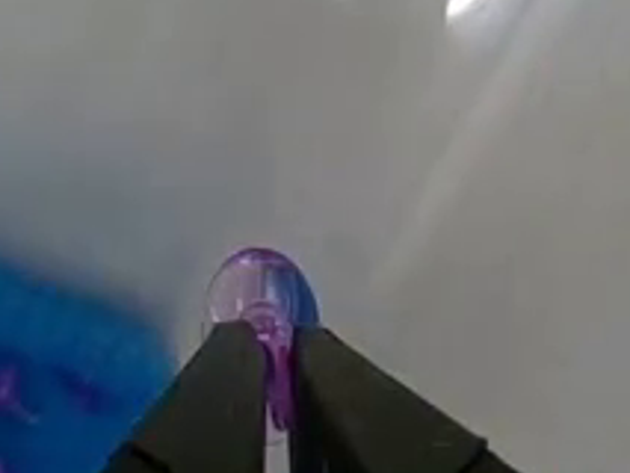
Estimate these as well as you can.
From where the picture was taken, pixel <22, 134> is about 236mm away.
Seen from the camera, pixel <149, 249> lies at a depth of 250mm.
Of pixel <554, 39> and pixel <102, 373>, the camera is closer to pixel <102, 373>.
